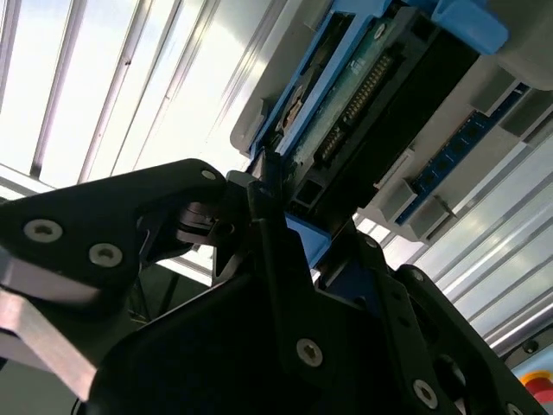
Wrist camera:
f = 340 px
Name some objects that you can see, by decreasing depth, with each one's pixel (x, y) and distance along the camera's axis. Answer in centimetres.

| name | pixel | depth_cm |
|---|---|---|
| blue plastic holder | [315, 242] | 12.4 |
| green circuit board | [353, 86] | 11.1 |
| blue plastic holder | [470, 21] | 8.8 |

